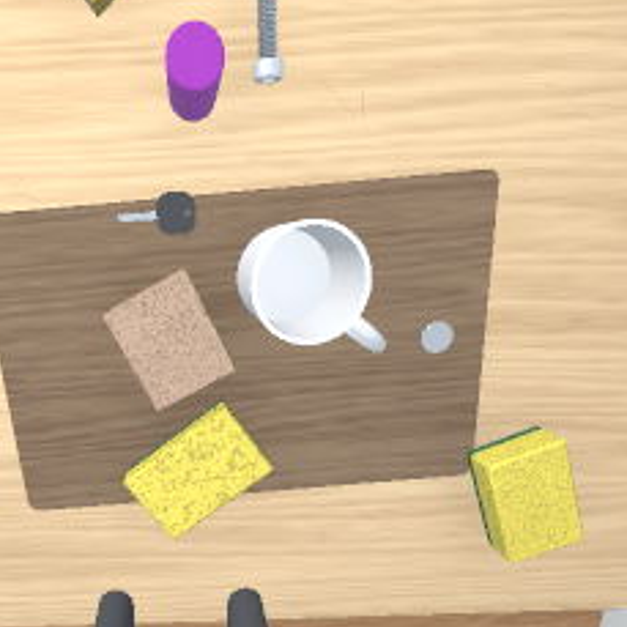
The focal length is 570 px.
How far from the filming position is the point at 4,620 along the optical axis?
405mm

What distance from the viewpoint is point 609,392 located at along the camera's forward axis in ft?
1.630

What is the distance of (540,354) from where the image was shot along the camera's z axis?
481mm

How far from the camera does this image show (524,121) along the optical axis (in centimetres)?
45.7

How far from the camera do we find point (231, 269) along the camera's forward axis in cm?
42.0

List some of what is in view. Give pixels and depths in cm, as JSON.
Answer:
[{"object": "mug", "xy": [308, 283], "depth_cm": 42.9}, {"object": "cylinder", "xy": [193, 69], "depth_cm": 33.1}, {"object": "bolt", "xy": [266, 4], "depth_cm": 39.9}, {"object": "box", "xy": [171, 340], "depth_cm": 36.5}, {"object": "coin", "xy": [436, 338], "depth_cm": 45.7}, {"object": "sponge", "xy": [198, 469], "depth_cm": 40.2}]
